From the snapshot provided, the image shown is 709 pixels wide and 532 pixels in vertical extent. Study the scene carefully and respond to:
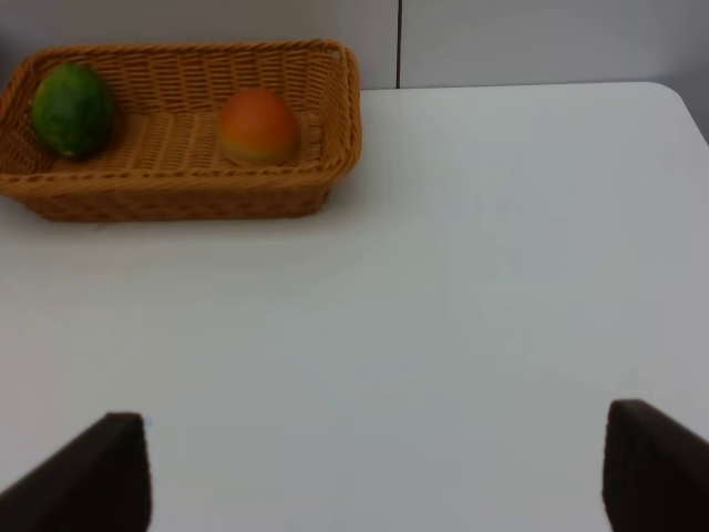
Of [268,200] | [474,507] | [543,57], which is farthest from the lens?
[543,57]

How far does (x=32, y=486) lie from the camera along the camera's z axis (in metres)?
0.09

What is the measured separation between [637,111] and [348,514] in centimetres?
47.0

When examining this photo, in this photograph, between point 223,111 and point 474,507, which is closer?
point 474,507

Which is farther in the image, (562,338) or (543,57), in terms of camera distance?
(543,57)

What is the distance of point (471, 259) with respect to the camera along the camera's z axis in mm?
505

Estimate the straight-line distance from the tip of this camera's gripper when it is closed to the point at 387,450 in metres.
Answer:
0.29

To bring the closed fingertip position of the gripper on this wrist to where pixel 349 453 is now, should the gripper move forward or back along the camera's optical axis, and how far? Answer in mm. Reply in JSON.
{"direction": "forward", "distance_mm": 277}

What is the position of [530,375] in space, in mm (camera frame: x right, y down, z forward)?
(114, 67, 431)

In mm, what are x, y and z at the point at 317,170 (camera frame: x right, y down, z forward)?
(-27, -74, 494)

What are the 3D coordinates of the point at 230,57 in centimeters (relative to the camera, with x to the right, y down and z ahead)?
(-11.1, -19.3, 60.9)

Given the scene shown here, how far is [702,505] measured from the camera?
0.09m

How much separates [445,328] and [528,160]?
0.21m

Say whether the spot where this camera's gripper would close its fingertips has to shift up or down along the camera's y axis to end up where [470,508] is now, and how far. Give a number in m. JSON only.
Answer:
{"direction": "down", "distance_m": 0.101}

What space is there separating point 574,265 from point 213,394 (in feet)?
0.90

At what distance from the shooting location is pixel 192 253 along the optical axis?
1.705 feet

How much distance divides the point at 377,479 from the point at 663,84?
514 mm

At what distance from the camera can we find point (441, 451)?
396 millimetres

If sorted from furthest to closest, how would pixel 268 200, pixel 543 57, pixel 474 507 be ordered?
1. pixel 543 57
2. pixel 268 200
3. pixel 474 507

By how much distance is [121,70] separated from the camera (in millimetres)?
610

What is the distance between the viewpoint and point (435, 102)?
65.5 centimetres

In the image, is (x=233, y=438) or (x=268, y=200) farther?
(x=268, y=200)

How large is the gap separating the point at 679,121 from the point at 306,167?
364 mm

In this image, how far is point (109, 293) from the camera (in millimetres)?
494

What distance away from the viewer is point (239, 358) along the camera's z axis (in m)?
0.45

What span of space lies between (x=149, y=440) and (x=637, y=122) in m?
0.50

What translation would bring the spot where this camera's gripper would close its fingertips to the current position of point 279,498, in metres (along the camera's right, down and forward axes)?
(-0.046, 0.098, 0.260)
